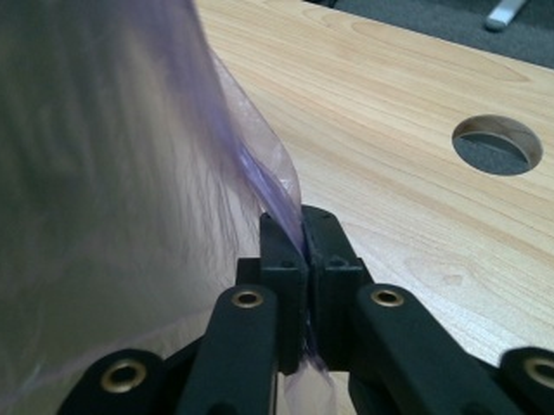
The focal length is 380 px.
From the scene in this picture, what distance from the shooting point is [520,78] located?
0.26 m

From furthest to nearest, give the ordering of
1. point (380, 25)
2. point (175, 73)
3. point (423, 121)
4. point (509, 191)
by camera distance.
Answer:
point (380, 25) > point (423, 121) > point (509, 191) > point (175, 73)

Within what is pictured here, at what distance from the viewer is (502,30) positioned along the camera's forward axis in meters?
1.30

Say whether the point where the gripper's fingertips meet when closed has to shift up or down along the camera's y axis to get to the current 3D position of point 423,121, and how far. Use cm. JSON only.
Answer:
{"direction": "up", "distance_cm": 6.2}

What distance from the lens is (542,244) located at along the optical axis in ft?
0.64

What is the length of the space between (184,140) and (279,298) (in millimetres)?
128

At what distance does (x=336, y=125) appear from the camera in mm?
252

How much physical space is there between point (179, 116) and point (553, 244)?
0.20m

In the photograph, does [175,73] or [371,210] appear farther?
[371,210]

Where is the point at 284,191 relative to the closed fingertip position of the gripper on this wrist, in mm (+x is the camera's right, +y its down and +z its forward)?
(-2, -12, 21)

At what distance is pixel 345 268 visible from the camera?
7.9cm

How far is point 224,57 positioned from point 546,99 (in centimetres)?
22.8

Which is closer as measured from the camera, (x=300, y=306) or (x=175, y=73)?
(x=300, y=306)

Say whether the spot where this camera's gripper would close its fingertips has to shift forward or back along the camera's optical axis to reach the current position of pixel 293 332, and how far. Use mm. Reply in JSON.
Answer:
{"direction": "back", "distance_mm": 33}

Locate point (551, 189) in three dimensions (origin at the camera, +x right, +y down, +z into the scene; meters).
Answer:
(0.152, -0.010, 0.213)

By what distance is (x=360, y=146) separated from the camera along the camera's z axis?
24.1 cm

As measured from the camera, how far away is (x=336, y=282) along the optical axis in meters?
0.08

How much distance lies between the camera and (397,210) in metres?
0.21

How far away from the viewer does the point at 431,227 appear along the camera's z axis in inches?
8.10

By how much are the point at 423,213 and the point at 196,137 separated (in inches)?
5.08

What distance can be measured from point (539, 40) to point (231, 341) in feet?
5.17

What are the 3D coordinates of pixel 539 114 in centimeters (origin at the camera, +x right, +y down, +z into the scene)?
(16.6, -5.9, 24.3)

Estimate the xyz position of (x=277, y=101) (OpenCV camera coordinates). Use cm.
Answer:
(0.0, -7.5, 26.7)

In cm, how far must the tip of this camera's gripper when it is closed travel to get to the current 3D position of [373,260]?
9.9

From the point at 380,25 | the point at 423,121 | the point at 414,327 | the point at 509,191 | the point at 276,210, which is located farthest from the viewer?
the point at 380,25

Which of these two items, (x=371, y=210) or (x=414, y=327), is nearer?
(x=414, y=327)

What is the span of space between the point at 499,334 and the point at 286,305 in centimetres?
14.1
